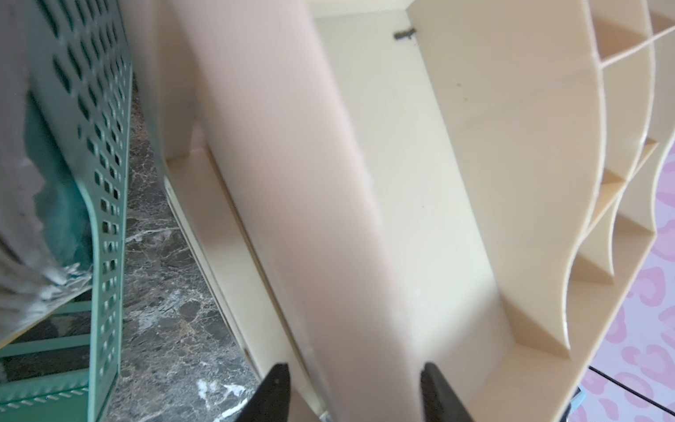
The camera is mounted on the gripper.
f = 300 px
Seen from the camera, point (498, 28) lies at a depth of 9.6 centimeters.
From the viewpoint of this photo, point (449, 276) is 12.7 centimeters away.
Of point (406, 62) and point (120, 355), the shallower in depth is point (406, 62).
Point (467, 339) and point (120, 355) sit about 26.4 centimeters from each other.
